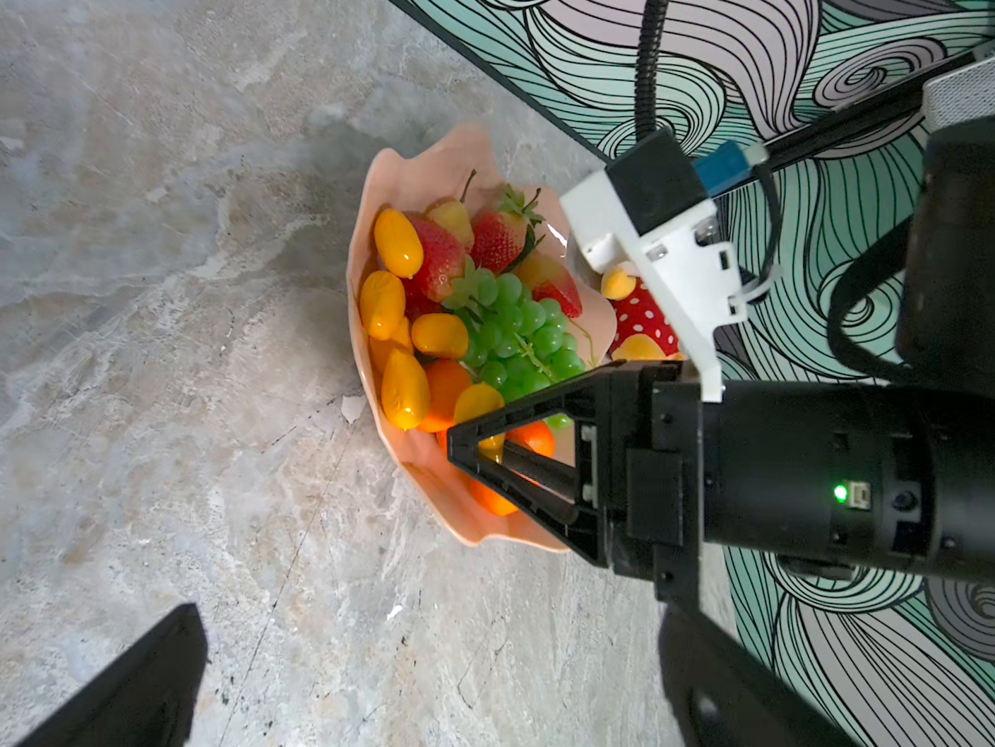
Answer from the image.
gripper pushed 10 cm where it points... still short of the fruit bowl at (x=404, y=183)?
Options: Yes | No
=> Yes
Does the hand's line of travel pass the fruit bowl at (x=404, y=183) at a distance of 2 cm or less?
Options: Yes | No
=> No
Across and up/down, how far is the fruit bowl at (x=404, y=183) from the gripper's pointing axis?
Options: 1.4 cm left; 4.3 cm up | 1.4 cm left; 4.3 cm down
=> 1.4 cm left; 4.3 cm up
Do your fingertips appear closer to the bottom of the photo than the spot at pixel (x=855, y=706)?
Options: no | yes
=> no
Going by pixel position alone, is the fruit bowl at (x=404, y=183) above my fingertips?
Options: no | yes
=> yes
